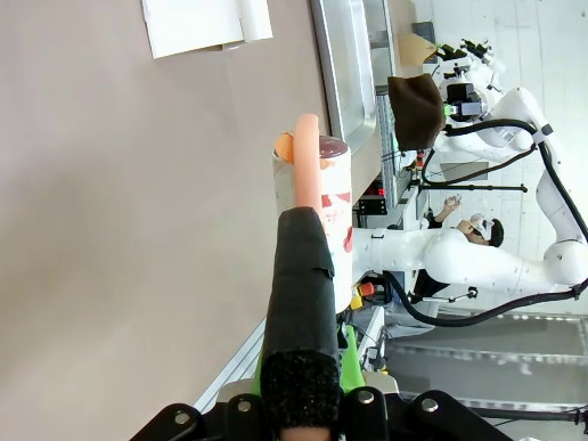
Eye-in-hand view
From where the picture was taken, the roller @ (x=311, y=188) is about 19.5 cm away.
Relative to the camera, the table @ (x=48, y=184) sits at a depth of 25.7 cm.
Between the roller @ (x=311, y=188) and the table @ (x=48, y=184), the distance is 19.4 cm.
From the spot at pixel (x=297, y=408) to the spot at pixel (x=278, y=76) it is 54.3 cm.
